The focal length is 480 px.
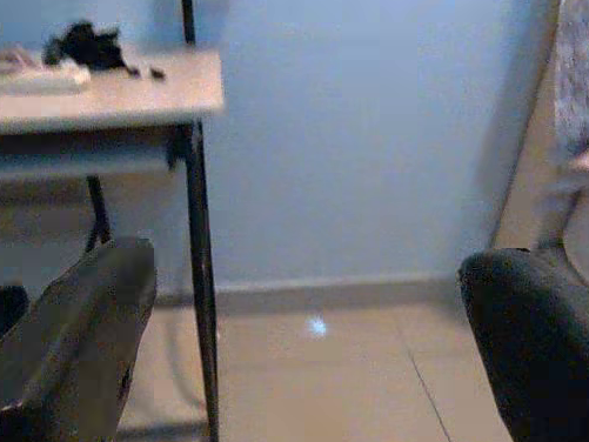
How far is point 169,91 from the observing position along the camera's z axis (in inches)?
23.61

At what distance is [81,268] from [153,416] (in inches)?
36.79

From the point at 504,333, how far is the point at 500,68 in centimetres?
101.0

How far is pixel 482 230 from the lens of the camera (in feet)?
3.88

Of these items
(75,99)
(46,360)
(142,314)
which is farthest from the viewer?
(75,99)

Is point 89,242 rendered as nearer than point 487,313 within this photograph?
No

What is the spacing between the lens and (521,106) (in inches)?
40.10

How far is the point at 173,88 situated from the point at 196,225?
0.20 metres

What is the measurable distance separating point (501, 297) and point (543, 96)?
3.246 feet

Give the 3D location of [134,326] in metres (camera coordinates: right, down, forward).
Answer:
(-0.028, 0.018, 0.082)

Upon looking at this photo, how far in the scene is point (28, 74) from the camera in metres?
0.61

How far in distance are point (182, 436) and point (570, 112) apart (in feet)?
3.08

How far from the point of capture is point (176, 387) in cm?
96.2

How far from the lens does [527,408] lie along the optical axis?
0.256 feet

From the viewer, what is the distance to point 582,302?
0.243ft

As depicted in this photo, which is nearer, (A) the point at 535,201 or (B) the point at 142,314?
(B) the point at 142,314

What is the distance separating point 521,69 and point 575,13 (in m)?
0.16

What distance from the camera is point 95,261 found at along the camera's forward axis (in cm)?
8.3

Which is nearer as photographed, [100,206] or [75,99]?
[75,99]

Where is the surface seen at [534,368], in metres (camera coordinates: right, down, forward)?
(0.037, 0.023, 0.076)

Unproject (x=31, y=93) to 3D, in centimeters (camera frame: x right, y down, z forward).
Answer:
(-33.8, -16.4, 59.8)

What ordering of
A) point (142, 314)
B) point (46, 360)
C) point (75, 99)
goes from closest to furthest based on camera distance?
1. point (46, 360)
2. point (142, 314)
3. point (75, 99)

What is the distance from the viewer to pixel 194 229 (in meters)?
0.71
